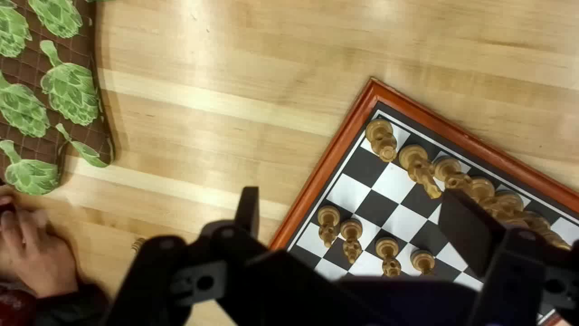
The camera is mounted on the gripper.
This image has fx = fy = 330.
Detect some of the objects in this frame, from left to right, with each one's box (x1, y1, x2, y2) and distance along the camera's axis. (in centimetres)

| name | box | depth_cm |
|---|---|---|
| brown quilted artichoke placemat | [0, 0, 114, 195] | 42.8 |
| wooden chess board | [271, 79, 579, 290] | 39.9 |
| wooden chess piece | [318, 206, 340, 248] | 40.8 |
| wooden chess piece | [341, 219, 362, 264] | 40.6 |
| wooden chess piece | [365, 119, 397, 162] | 35.2 |
| wooden chess piece | [376, 237, 401, 278] | 41.0 |
| wooden chess piece | [399, 145, 441, 199] | 36.5 |
| wooden chess piece | [411, 250, 435, 275] | 40.9 |
| wooden chess piece | [433, 156, 471, 190] | 36.1 |
| wooden chess piece | [467, 177, 495, 203] | 36.1 |

